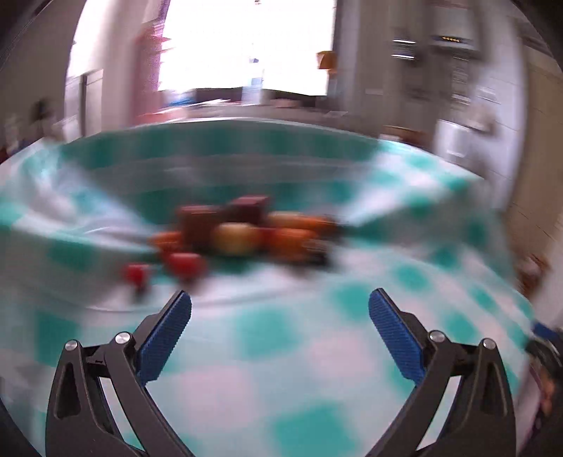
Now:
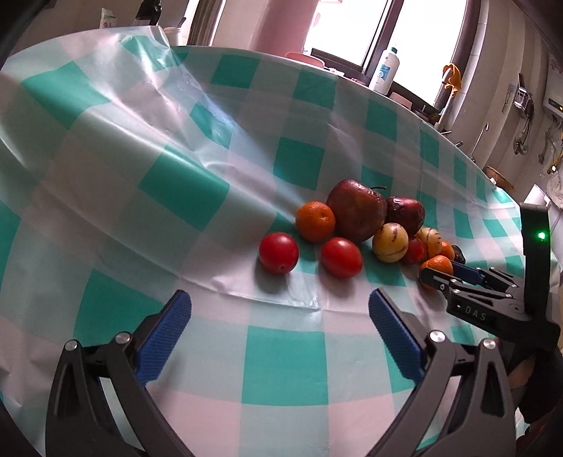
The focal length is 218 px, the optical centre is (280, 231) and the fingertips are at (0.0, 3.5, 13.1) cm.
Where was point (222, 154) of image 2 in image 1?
[98, 222]
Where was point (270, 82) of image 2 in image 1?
[124, 153]
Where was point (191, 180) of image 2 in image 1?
[76, 248]
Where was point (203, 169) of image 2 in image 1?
[83, 238]
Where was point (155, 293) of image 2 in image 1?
[73, 318]
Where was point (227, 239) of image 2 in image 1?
[106, 277]
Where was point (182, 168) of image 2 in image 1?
[65, 242]
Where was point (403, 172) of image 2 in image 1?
[255, 174]
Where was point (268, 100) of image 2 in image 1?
[125, 168]
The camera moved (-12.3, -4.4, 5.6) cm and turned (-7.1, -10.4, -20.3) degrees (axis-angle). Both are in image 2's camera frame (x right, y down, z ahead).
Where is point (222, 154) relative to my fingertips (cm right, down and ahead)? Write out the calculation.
In image 1: (98, 222)
Lens distortion: too large to triangulate
Depth by eye ≈ 19.0 cm
Right of the camera ≈ -5.4 cm
Down from the camera ≈ -7.2 cm
From the fingertips = (right, down, depth) − fingertips = (-5.4, -7.2, 19.0) − (0.0, 3.5, 13.1) = (-5.4, -10.7, 5.9) cm
Is that point where the fingertips would close? no
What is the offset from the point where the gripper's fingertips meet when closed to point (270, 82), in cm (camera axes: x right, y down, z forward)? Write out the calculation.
In image 1: (124, 153)
Lens distortion: too large to triangulate
Depth by eye ≈ 23.5 cm
Right of the camera ≈ -1.3 cm
Down from the camera ≈ -19.3 cm
From the fingertips = (right, down, depth) − fingertips = (-1.3, -19.3, 23.5) − (0.0, 3.5, 13.1) = (-1.3, -22.8, 10.4) cm
Is that point where the fingertips would close? no
